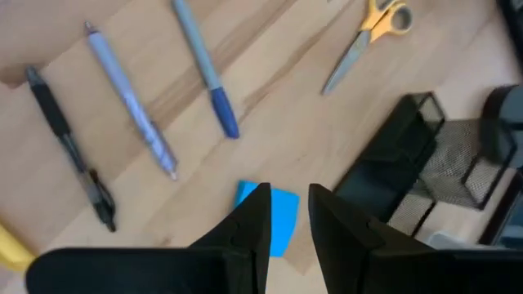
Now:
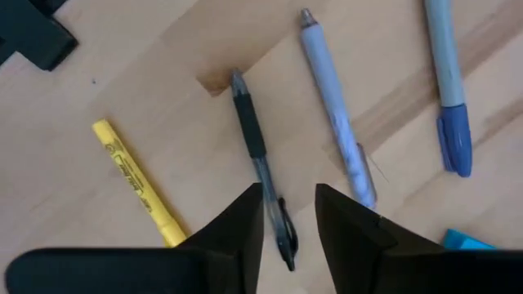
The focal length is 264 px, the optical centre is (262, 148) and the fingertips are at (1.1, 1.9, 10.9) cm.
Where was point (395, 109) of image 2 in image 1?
[179, 95]
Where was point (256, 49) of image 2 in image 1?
[50, 52]
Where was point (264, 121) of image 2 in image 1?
[67, 107]
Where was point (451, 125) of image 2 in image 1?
[217, 103]
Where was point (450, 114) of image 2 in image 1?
[214, 95]
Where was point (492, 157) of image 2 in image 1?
[255, 125]
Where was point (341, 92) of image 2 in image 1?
[128, 82]
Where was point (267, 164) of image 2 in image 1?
[73, 141]
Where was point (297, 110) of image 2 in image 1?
[96, 97]
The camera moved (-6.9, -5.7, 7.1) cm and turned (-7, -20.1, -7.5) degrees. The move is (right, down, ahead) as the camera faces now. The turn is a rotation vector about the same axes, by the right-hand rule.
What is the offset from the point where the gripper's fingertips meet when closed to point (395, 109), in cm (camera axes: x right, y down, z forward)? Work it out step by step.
In image 1: (179, 95)
Lens distortion: small
Without the rotation = (179, 95) rotated by (7, 20.1, 7.5) degrees = (283, 59)
Disparity in x = 283 - 395 = -112 px
Pixels from centre = 283 - 262 = 21 px
Depth = (focal length × move right - pixels from centre × move ahead) / disparity = (264 × (-6.9) - 21 × 7.1) / (-112) = (-1821.6 - 149.1) / (-112) = -1970.7 / (-112) = 17.6 cm
Right of the camera = (x - centre x) × depth / focal length = (395 - 262) × 17.6 / 264 = 8.9 cm
Down from the camera = (y - centre y) × depth / focal length = (109 - 148) × 17.6 / 264 = -2.6 cm
Offset = (right, down, depth) - fingertips = (8.9, -2.6, 17.6) - (1.1, 1.9, 10.9) = (7.8, -4.5, 6.7) cm
Would the fingertips close on that exact spot? no
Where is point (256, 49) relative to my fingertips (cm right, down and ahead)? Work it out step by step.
In image 1: (50, 52)
Lens distortion: small
Without the rotation = (50, 52) rotated by (7, 20.1, 7.5) degrees = (179, 16)
Disparity in x = 179 - 256 = -77 px
Pixels from centre = 179 - 262 = -83 px
Depth = (focal length × move right - pixels from centre × move ahead) / disparity = (264 × (-6.9) - (-83) × 7.1) / (-77) = (-1821.6 - (-589.3)) / (-77) = -1232.3 / (-77) = 16.0 cm
Right of the camera = (x - centre x) × depth / focal length = (256 - 262) × 16.0 / 264 = -0.4 cm
Down from the camera = (y - centre y) × depth / focal length = (49 - 148) × 16.0 / 264 = -6.0 cm
Offset = (right, down, depth) - fingertips = (-0.4, -6.0, 16.0) - (1.1, 1.9, 10.9) = (-1.5, -7.9, 5.1) cm
Would the fingertips close on that exact spot? no
